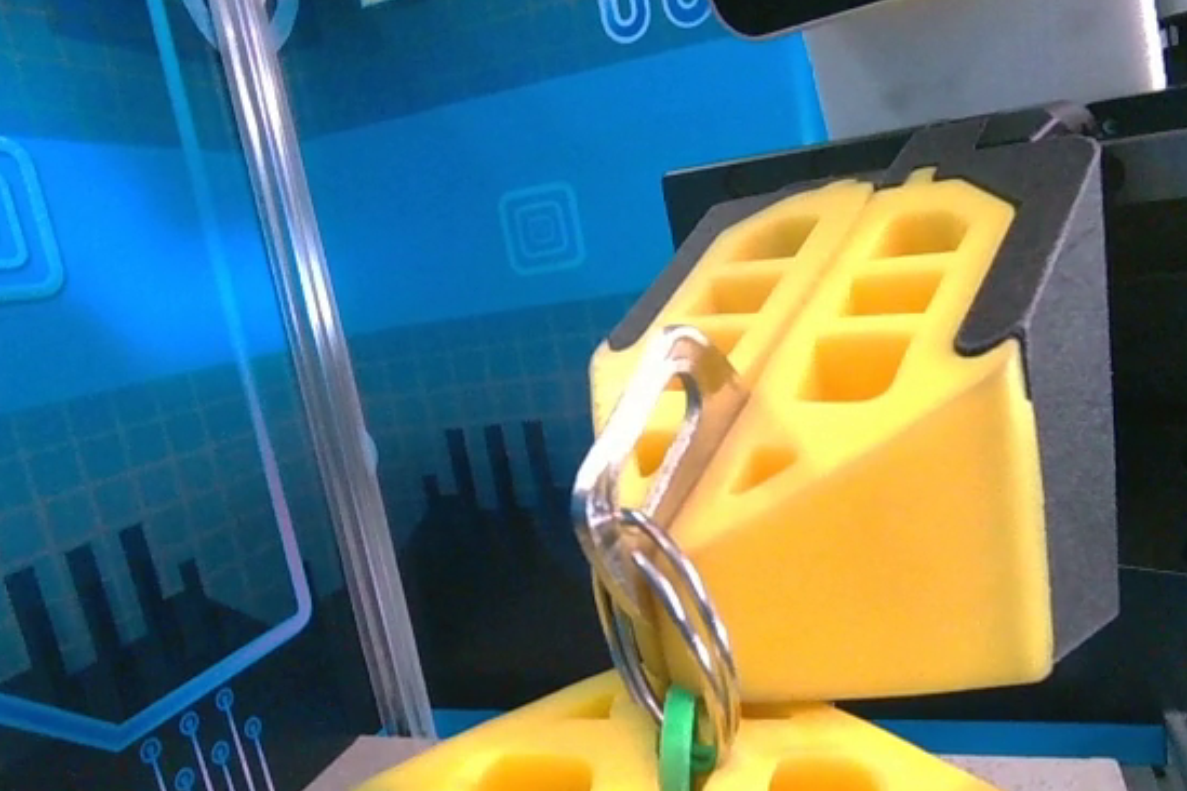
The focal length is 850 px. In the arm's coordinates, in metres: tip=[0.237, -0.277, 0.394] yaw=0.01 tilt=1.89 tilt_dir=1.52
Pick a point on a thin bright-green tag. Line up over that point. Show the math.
Thin bright-green tag: at (679, 735)
Going straight down, the gripper lands at: (675, 716)
Gap right in the image ≈ 0.002 m
Gap up in the image ≈ -0.020 m
Image right, in the arm's axes = (cos(yaw), sin(yaw)) = (cos(0.01), sin(0.01)) = (1.000, 0.010)
Image up, in the arm's axes = (-sin(yaw), cos(yaw)) = (-0.010, 1.000)
Move = gap right · image right + gap up · image up = 0.002 · (1.000, 0.010) + (-0.020) · (-0.010, 1.000) = (0.002, -0.020) m
New position = tip + move = (0.237, -0.277) + (0.002, -0.020) = (0.239, -0.297) m
Length of the move = √(0.002² + (-0.020)²) = 0.02010 m
Lined up before moving (within 0.02 m)? 0.02010 ≥ 0.02, so no
